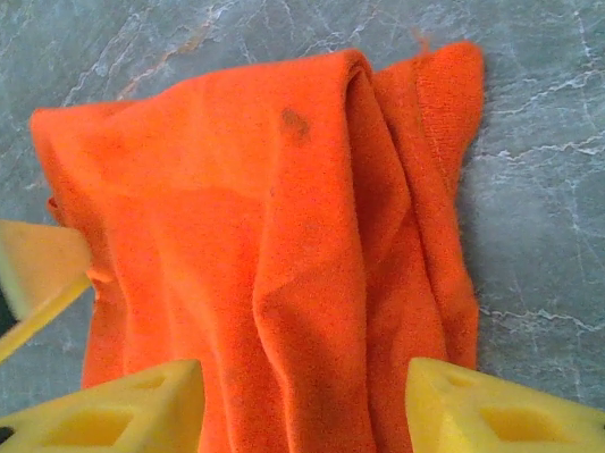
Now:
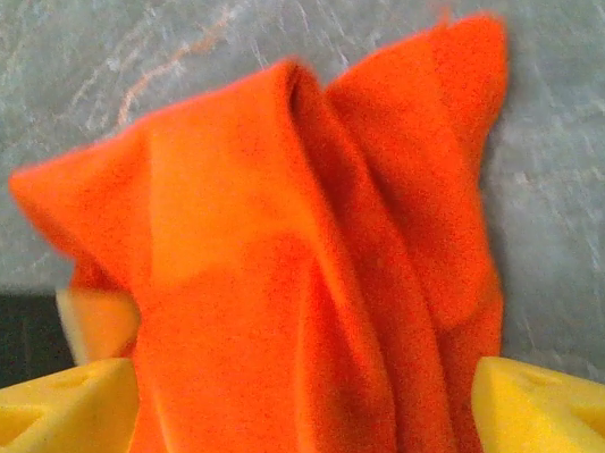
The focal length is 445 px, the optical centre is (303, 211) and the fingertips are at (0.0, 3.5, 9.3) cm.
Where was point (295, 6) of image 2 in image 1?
[279, 2]
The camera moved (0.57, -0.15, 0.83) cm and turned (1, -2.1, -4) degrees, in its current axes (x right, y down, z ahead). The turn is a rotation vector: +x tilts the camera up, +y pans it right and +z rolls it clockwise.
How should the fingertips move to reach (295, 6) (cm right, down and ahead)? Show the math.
In image 1: (279, 2)
Lens distortion: small
With the camera's turn undone = (279, 2) rotated by (-1, 2.1, 4) degrees = (310, 11)
Shift in x = 310 − 295 = 15 px
Pixels from centre = 310 − 303 = 7 px
Depth = (focal length × move right − pixels from centre × move ahead) ÷ shift = (445 × 0.57 − 7 × 0.83) ÷ 15 = (253.65 − 5.81) ÷ 15 = 247.84 ÷ 15 = 16.5 cm
Right of the camera = (x − centre x) × depth ÷ focal length = (295 − 303) × 16.5 ÷ 445 = -0.3 cm
Down from the camera = (y − centre y) × depth ÷ focal length = (6 − 211) × 16.5 ÷ 445 = -7.6 cm
From the fingertips = (right, down, depth) − fingertips = (-0.3, -7.6, 16.5) − (0.0, 3.5, 9.3) = (-0.3, -11.1, 7.2) cm
Would closing now pinch that exact spot? no
